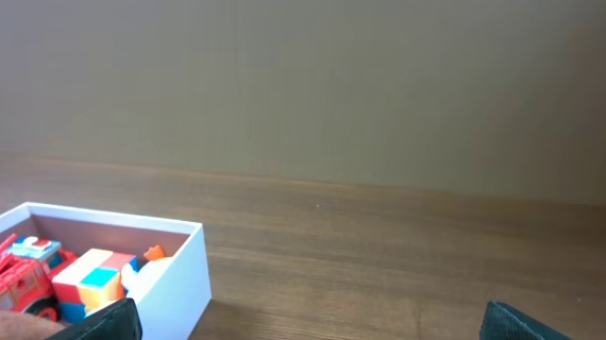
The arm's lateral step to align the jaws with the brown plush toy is one hundred ninety-one millimetres left.
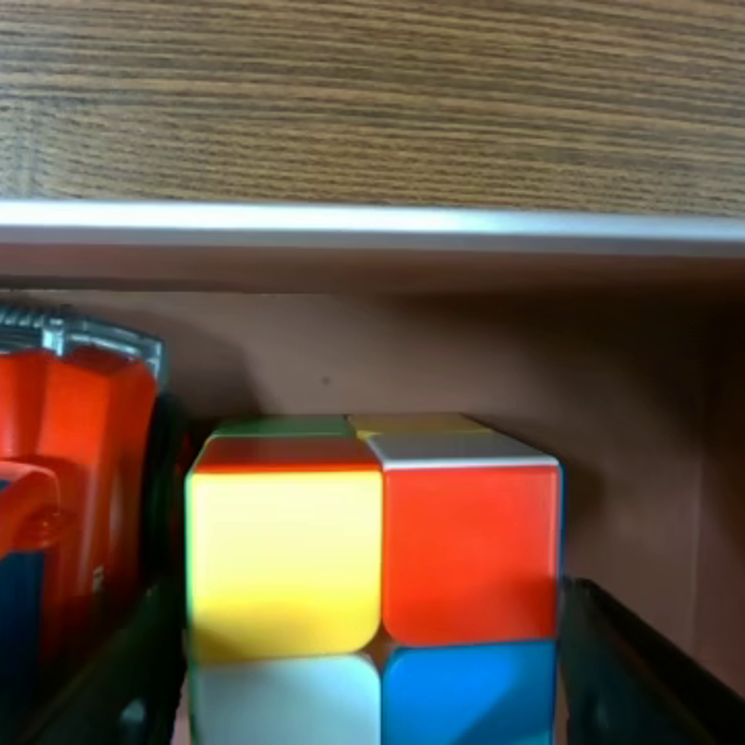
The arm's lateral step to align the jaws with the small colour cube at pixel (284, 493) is ten millimetres left.
